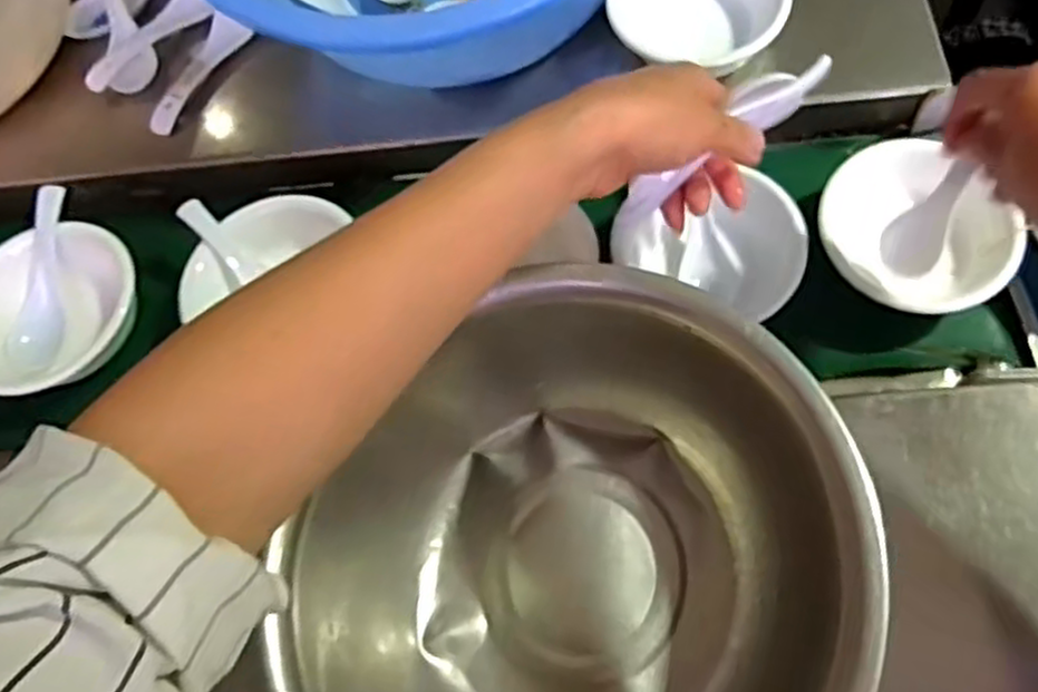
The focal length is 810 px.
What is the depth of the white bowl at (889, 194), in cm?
49.3
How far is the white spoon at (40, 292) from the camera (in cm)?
52.8
